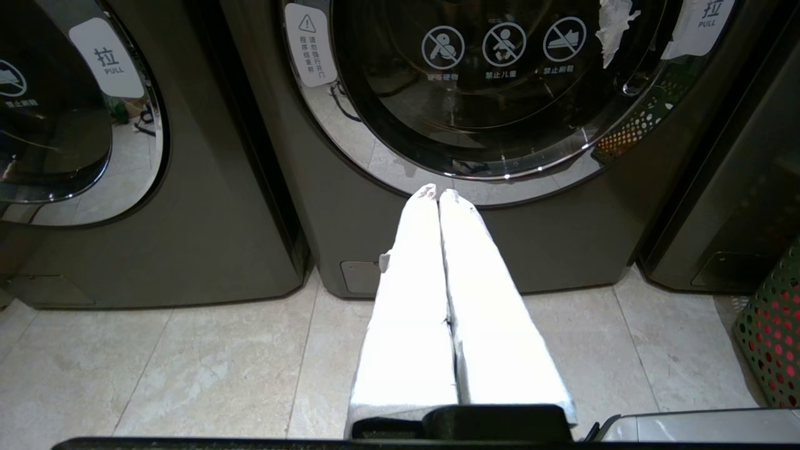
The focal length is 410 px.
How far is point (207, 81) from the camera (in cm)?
53.9
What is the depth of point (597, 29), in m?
0.479
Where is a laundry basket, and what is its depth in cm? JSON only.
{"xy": [767, 320], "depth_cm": 69.8}
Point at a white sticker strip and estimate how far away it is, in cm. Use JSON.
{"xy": [307, 20], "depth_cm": 45.3}
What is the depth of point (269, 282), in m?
0.872
